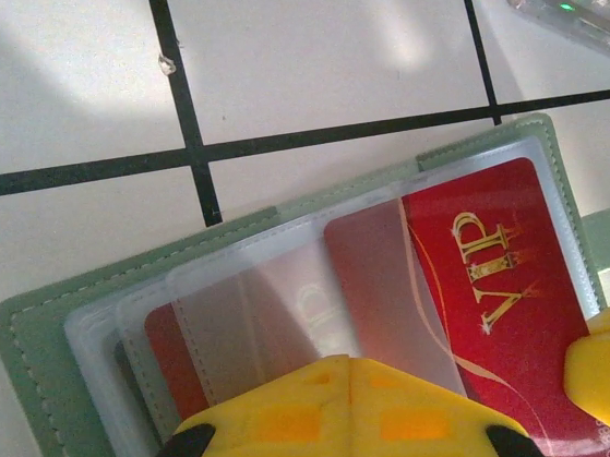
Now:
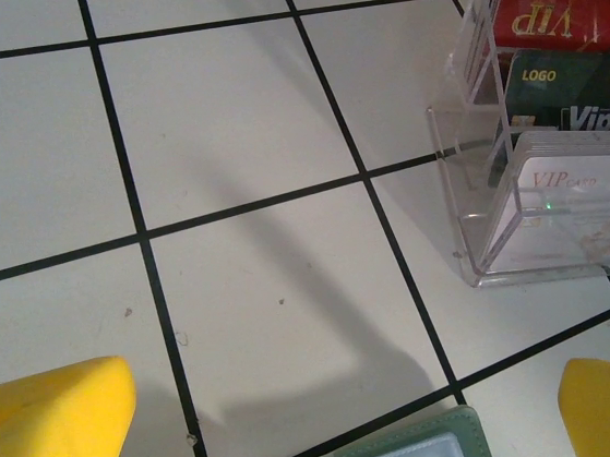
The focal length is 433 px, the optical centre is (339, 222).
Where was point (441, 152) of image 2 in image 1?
out of view
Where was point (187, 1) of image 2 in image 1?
out of view
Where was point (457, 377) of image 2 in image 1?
[498, 102]
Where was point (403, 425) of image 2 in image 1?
[439, 134]
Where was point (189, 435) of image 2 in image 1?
[163, 58]
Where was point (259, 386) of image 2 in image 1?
[270, 28]
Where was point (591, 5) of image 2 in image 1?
out of view
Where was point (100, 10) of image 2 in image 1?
out of view
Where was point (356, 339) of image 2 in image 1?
[396, 17]
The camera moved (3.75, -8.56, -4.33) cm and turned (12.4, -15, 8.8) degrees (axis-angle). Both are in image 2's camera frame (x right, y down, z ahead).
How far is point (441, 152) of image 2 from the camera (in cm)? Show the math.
In image 1: out of view, so can't triangulate
Estimated depth: about 21.1 cm
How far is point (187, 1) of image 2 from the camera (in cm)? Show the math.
In image 1: out of view, so can't triangulate
Estimated depth: about 21.8 cm
